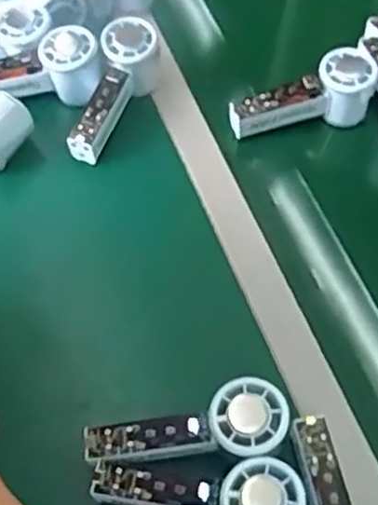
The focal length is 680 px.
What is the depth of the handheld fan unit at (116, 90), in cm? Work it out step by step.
Opposite edges: (142, 17), (94, 165)
True size ~ 15.7 cm
Size in the image = sqrt((142 - 94)**2 + (165 - 17)**2) = 156 px
Depth = focal length * true size / size in the image = 680 * 15.7 / 156 = 68.4 cm
